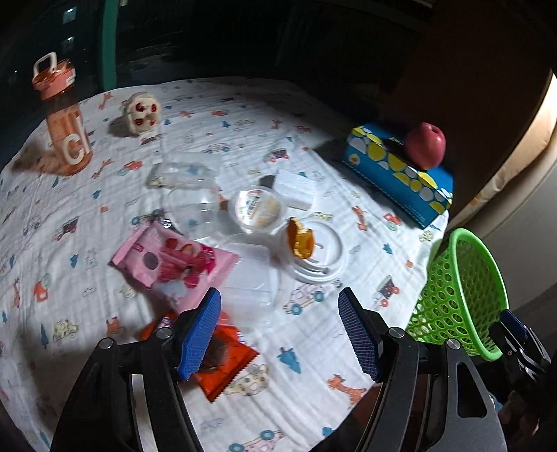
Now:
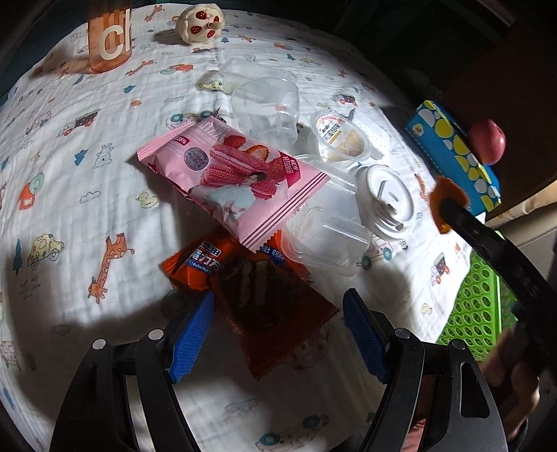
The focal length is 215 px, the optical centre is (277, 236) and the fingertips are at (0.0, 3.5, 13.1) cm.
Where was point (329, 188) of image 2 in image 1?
[241, 265]
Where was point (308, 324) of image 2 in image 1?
[234, 365]
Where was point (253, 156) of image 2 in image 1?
[185, 253]
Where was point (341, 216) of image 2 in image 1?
[249, 287]
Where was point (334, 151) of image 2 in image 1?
[253, 225]
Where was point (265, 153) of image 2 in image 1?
[191, 250]
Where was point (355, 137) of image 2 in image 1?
[273, 203]
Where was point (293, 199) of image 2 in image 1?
[212, 283]
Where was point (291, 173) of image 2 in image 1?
[209, 263]
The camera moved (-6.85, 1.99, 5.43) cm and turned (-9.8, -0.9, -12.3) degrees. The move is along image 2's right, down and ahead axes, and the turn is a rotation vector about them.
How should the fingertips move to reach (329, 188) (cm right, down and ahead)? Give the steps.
In image 1: (241, 265)
Lens distortion: small
Without the rotation = (241, 265) rotated by (9.8, 0.9, 12.3) degrees = (243, 220)
Shift in x = 243 − 329 = -86 px
Pixels from centre = 243 − 277 = -34 px
Depth = (focal length × move right − pixels from centre × move ahead) ÷ shift = (215 × (-6.85) − (-34) × 5.43) ÷ (-86) = (-1472.75 − (-184.62)) ÷ (-86) = -1288.13 ÷ (-86) = 15.0 cm
Right of the camera ≈ 3.7 cm
Down from the camera ≈ -3.5 cm
Offset = (right, down, depth) − fingertips = (3.7, -3.5, 15.0) − (0.0, 3.5, 13.1) = (3.7, -7.0, 1.9) cm
Between the fingers? no
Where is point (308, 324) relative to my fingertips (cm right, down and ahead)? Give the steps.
In image 1: (234, 365)
Lens distortion: too large to triangulate
Depth ≈ 11.3 cm
Right of the camera ≈ 1.7 cm
Down from the camera ≈ 5.0 cm
Offset = (right, down, depth) − fingertips = (1.7, 5.0, 11.3) − (0.0, 3.5, 13.1) = (1.7, 1.5, -1.8) cm
Between the fingers? yes
